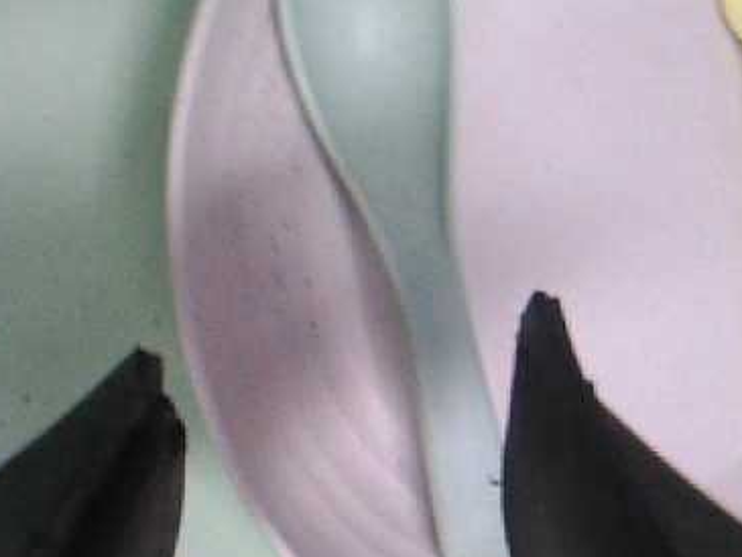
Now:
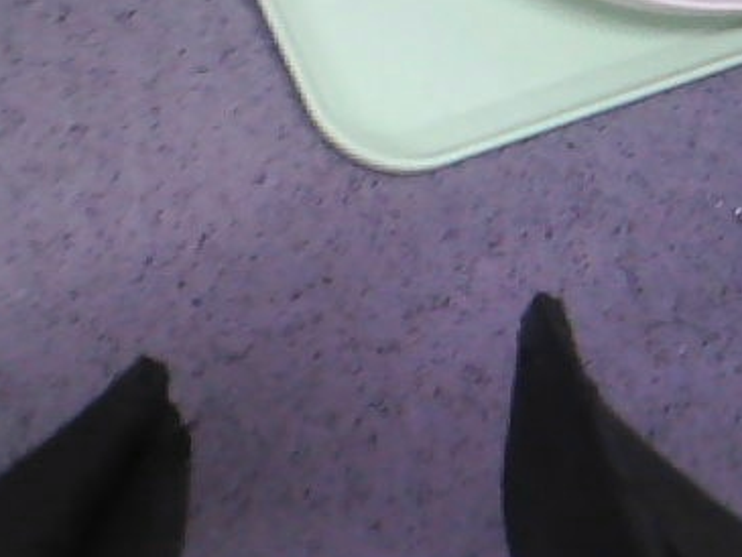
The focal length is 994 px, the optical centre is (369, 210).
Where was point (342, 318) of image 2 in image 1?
out of view
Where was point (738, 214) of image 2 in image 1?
out of view
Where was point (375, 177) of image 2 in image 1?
out of view
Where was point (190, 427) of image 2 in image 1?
out of view
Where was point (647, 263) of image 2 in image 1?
out of view
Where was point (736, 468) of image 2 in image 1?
out of view
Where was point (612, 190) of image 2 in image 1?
out of view
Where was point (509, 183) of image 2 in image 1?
out of view
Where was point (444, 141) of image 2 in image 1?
out of view
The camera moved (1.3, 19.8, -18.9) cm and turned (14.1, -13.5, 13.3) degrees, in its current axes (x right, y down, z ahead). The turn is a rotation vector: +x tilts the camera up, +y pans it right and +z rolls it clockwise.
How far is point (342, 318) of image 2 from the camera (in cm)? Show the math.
In image 1: out of view, so can't triangulate
Depth ≈ 31.4 cm
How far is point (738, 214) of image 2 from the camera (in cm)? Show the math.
In image 1: out of view, so can't triangulate
Depth ≈ 35.0 cm
